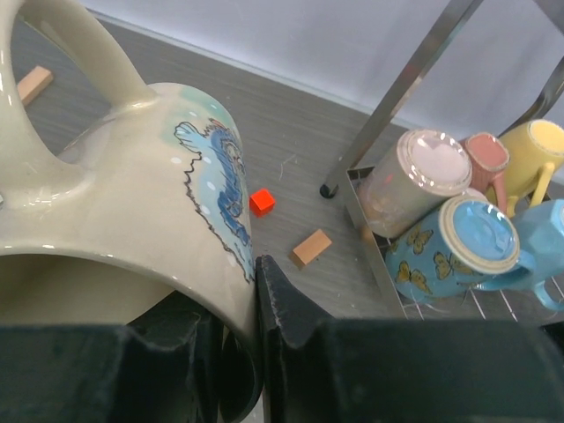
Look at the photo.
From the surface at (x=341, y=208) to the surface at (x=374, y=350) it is 20.9 inches.
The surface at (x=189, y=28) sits 25.1 inches from the camera.
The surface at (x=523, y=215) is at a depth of 17.9 inches.
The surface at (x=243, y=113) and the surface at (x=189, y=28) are 7.3 inches apart.
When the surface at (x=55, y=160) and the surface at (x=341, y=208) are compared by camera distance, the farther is the surface at (x=341, y=208).
